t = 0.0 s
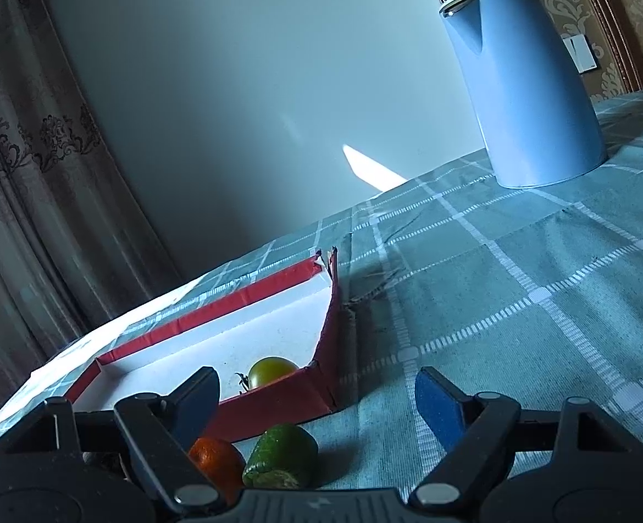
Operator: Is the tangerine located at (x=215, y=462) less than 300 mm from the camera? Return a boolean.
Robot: True
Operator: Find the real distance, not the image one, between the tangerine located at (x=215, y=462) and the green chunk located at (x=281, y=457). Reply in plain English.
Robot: About 37 mm apart.
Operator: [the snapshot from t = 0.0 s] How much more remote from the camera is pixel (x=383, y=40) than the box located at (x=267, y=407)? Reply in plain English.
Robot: About 730 mm further away.
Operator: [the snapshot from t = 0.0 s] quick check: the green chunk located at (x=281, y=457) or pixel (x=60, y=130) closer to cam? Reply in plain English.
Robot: Closer: the green chunk located at (x=281, y=457)
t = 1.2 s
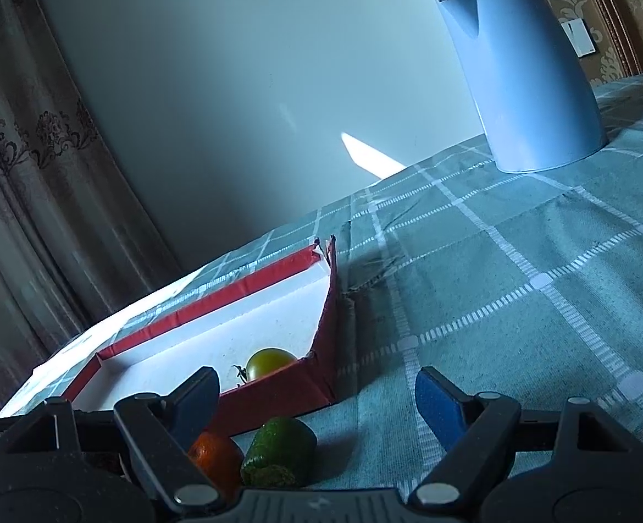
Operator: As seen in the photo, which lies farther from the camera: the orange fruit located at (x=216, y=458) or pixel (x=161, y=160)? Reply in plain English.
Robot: The farther one is pixel (x=161, y=160).
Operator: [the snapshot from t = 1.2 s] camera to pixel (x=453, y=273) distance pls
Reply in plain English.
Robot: Approximately 282 mm.
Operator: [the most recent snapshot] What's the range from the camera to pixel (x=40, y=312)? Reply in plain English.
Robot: Pixel (x=40, y=312) sits about 925 mm away.
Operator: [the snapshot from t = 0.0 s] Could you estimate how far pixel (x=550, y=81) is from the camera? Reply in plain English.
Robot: The depth is 342 mm.
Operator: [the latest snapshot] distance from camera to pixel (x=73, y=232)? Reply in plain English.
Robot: I'd say 1091 mm.
